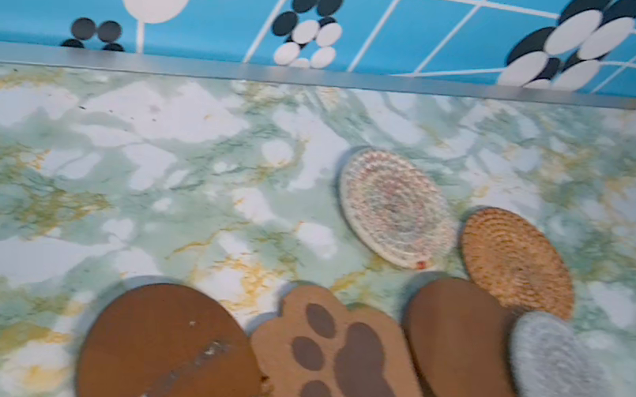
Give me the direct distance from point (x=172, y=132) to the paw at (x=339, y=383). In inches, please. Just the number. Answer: 8.1
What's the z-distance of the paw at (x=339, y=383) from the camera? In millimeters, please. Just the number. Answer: 352
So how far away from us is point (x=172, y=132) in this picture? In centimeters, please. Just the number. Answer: 39.7
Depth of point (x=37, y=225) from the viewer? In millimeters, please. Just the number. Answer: 300
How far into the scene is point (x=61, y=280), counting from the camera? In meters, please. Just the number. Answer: 0.290
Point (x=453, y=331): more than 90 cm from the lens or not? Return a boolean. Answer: false
